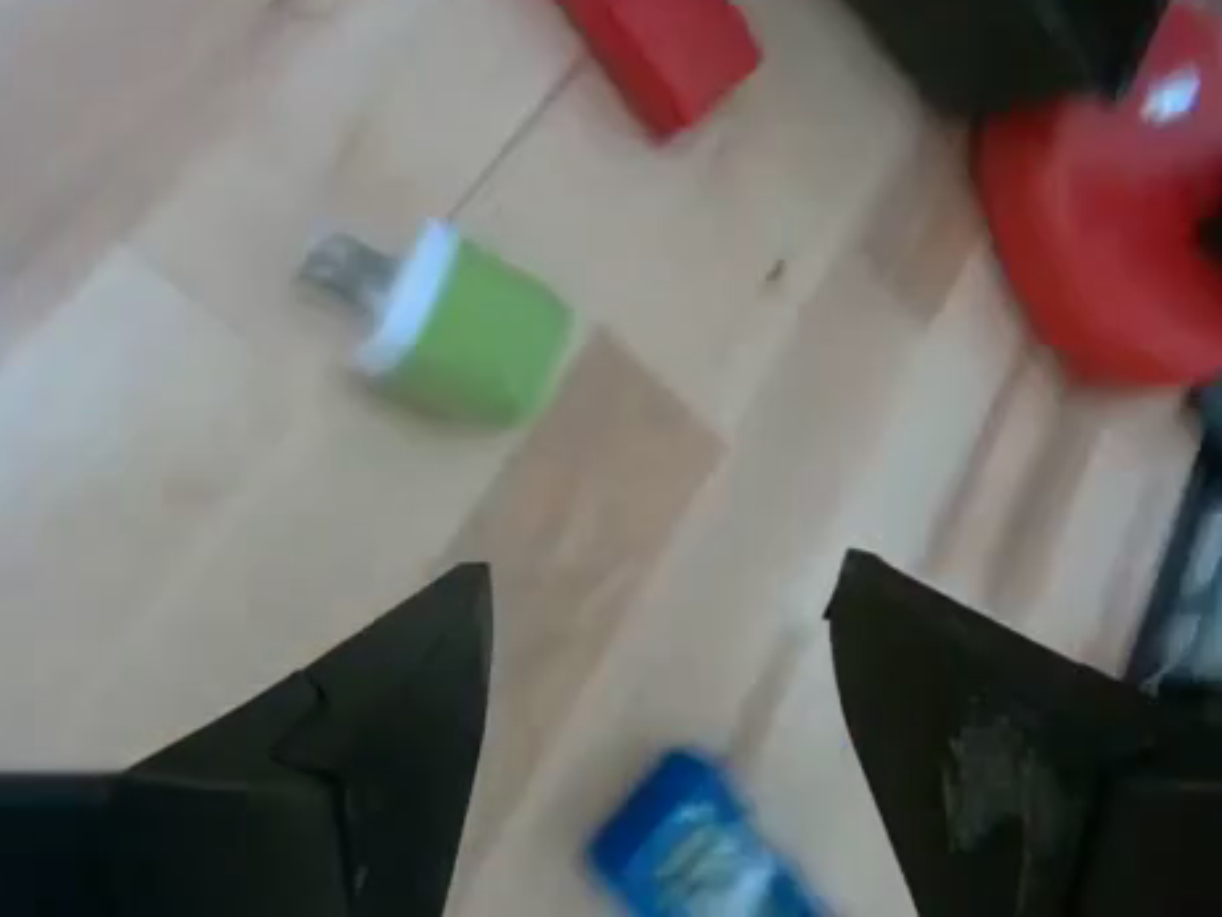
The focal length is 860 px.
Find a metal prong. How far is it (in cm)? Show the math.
Location: (348, 269)
Edges: (313, 250), (388, 290)
Size in pixels = √((388 - 313)² + (290 - 250)²) = 85 px
True size ≈ 1.7 cm
Distance from the camera = focal length · true size / size in pixels = 860 · 1.7 / 85 = 17.2 cm
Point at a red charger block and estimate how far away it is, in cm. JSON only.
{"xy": [658, 19], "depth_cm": 21.4}
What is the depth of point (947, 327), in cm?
27.9
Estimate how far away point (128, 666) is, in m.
0.157
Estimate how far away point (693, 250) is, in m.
0.229
